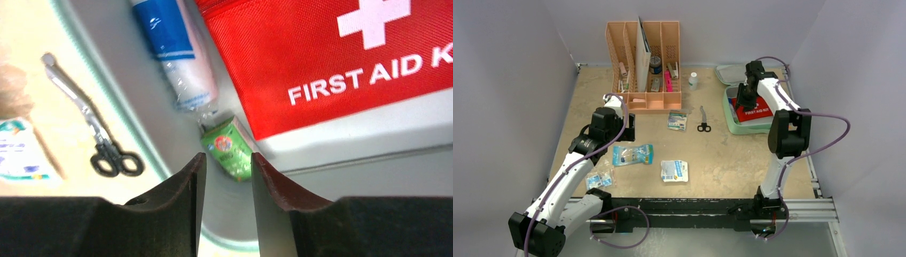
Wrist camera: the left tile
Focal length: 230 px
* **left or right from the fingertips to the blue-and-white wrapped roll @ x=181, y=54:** Left
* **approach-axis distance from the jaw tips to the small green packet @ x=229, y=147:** 3.3 cm
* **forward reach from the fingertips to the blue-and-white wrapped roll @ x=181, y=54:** 5.3 cm
